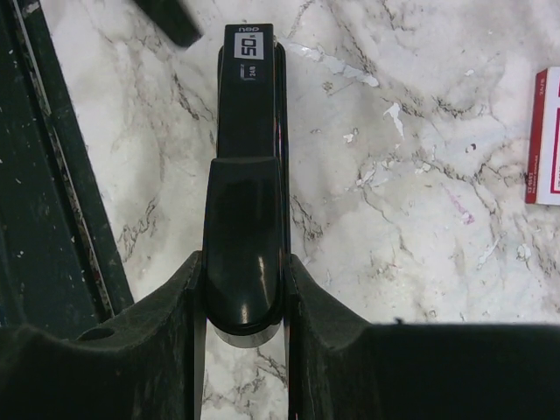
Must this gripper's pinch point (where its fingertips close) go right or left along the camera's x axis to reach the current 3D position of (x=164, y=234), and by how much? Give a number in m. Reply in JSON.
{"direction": "left", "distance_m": 0.055}

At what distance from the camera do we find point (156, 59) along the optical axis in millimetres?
220

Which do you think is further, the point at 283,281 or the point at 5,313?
the point at 5,313

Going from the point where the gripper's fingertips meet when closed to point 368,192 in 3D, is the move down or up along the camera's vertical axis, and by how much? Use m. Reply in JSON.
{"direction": "up", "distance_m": 0.029}

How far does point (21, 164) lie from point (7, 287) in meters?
0.08

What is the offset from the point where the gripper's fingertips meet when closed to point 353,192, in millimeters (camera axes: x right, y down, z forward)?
(52, -29, 62)

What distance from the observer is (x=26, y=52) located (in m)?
0.23

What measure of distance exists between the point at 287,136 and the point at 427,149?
0.08 m

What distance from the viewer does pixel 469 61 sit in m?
0.21

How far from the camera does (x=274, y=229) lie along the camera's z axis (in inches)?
5.07

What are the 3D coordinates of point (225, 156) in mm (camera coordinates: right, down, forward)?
(-22, -21, 151)

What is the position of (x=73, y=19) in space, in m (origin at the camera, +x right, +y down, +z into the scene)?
(-0.126, -0.116, 0.224)

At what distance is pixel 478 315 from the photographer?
0.21 meters

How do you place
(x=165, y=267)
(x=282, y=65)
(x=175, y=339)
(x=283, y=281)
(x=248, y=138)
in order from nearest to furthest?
(x=175, y=339) → (x=283, y=281) → (x=248, y=138) → (x=282, y=65) → (x=165, y=267)

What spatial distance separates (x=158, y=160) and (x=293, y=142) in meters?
0.08

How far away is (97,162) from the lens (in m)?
0.22

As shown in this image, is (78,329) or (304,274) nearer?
(304,274)

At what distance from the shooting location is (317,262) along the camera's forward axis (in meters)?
0.21

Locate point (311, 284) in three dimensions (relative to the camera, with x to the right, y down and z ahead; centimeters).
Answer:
(0.9, 2.1, 10.8)

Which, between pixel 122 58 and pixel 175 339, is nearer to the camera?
pixel 175 339

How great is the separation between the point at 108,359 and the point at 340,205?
0.18 meters

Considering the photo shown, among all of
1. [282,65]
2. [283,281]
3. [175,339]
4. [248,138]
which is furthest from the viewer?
[282,65]

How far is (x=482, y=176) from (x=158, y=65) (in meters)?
0.19

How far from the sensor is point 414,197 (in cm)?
20.9

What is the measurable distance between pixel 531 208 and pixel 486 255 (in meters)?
0.03

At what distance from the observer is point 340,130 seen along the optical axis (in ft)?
0.69

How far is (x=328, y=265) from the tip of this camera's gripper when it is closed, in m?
0.07
